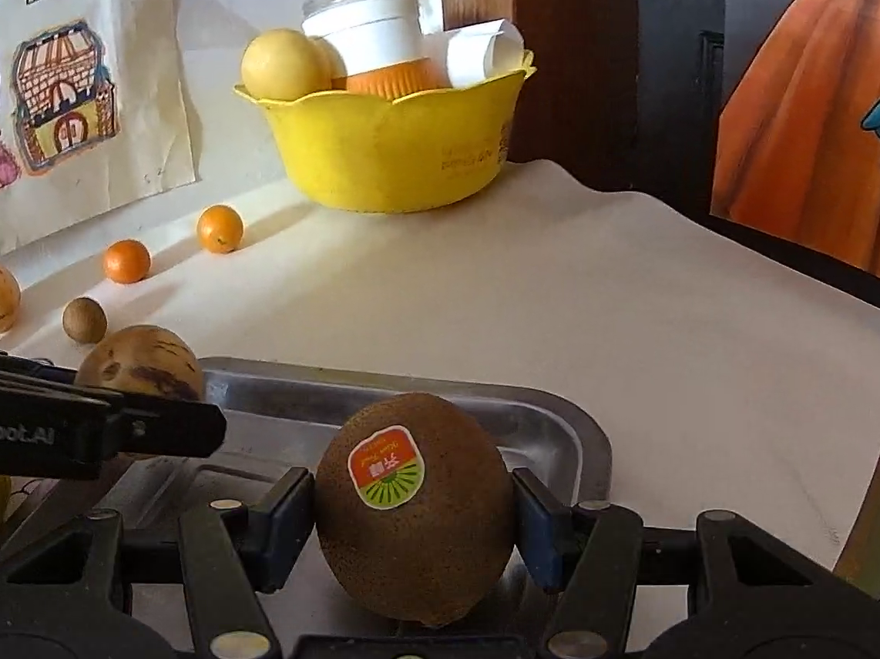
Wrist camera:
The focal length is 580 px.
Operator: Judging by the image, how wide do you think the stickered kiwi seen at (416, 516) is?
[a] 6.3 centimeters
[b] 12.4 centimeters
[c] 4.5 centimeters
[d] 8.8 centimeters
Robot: [c]
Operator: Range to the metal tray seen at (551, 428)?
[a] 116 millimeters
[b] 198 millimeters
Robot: [b]
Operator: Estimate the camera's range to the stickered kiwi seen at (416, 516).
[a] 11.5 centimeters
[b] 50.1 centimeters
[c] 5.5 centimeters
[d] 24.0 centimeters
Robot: [a]
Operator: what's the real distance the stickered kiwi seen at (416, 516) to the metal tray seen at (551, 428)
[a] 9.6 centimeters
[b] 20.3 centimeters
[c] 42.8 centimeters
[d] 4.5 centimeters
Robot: [a]
